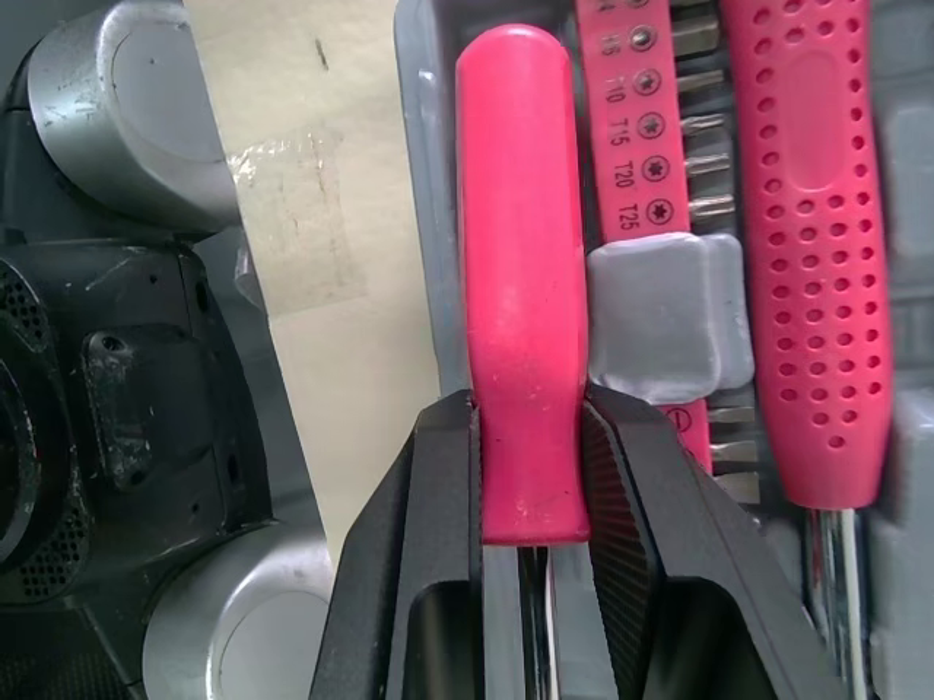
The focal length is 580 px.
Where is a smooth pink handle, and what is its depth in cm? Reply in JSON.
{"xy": [514, 219], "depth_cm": 9.3}
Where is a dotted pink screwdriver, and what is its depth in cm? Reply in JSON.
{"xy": [810, 219], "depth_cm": 10.2}
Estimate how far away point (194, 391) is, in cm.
24.6
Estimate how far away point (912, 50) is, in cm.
10.1
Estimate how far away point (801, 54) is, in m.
0.099
